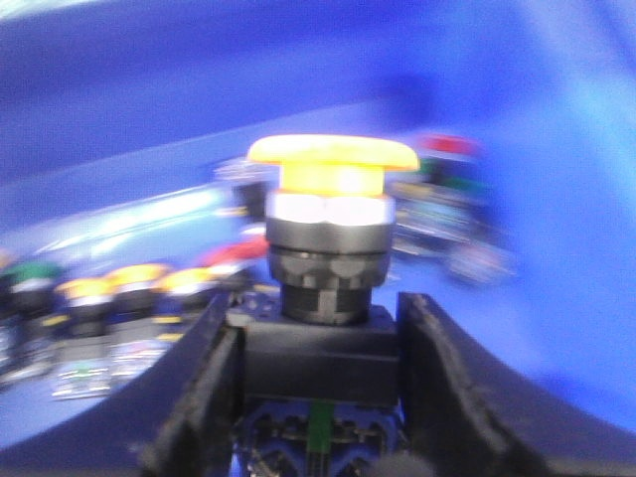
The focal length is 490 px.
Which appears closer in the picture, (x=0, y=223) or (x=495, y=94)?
(x=495, y=94)

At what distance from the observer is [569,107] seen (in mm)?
244

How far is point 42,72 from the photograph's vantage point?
30.9cm

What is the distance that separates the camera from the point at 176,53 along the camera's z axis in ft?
1.087

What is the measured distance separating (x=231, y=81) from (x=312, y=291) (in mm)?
302

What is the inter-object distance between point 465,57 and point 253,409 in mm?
276

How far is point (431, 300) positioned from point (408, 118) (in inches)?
12.50

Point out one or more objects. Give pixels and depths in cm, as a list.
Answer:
- yellow button (330,224): 10.3 cm
- blue bin (556,199): 26.8 cm

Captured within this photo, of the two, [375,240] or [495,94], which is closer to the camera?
[375,240]

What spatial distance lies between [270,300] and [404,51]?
12.64 inches

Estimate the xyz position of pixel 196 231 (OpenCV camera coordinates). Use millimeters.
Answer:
(-97, 10, 390)

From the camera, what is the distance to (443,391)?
81 millimetres

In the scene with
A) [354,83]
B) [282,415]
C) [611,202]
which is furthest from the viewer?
[354,83]

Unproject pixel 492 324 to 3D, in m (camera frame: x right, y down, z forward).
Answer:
(0.126, 0.077, 0.357)

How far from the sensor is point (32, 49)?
0.292 metres

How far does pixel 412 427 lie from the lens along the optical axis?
0.335 feet

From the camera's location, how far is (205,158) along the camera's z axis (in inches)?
16.45

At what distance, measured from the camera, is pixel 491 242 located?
345 millimetres
